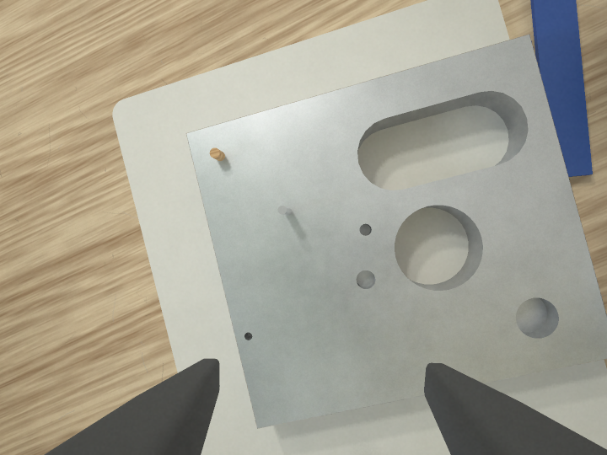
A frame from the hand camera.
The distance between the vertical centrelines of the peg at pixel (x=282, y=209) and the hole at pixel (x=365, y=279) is 6.1 cm.
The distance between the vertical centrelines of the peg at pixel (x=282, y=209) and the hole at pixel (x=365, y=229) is 4.7 cm.
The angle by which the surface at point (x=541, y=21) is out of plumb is 90 deg.
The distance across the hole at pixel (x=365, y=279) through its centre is 1.1 cm.
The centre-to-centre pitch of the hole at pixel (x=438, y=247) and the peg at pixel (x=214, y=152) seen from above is 14.1 cm.
